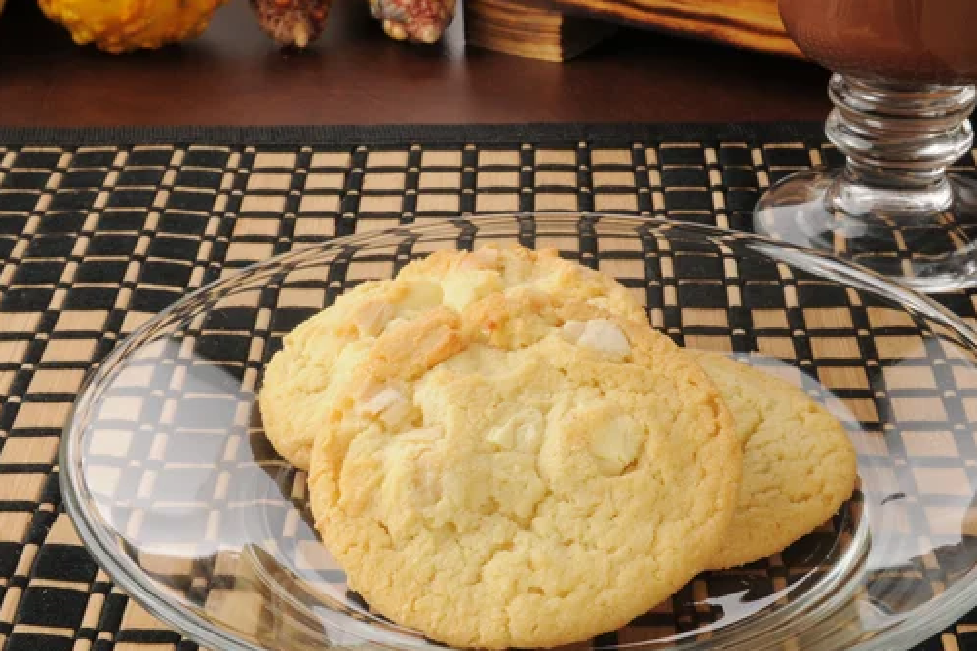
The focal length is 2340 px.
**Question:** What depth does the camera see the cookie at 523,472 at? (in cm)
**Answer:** 44.1 centimeters

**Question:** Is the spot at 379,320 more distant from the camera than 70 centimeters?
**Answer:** no

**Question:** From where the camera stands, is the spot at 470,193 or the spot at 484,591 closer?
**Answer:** the spot at 484,591

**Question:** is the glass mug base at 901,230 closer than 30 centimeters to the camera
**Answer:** no

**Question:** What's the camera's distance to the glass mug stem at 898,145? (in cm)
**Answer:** 62.9 centimeters

